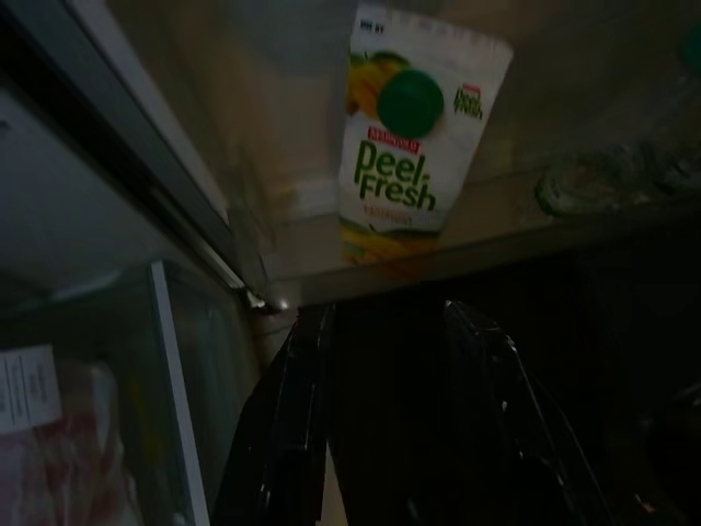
Q: what depth is the surface at 564,152 at
Give it in cm.
A: Somewhere near 39.7 centimeters.
Q: what depth is the juice carton seen at 415,132 at
Give it in cm.
A: Somewhere near 22.7 centimeters.
Q: what depth is the surface at 117,183 at
Give it in cm.
A: Somewhere near 29.2 centimeters.
Q: what depth is the surface at 282,80 at
Give it in cm.
A: Somewhere near 27.8 centimeters.
Q: what depth is the surface at 581,210 at
Give it in cm.
A: Somewhere near 36.8 centimeters.
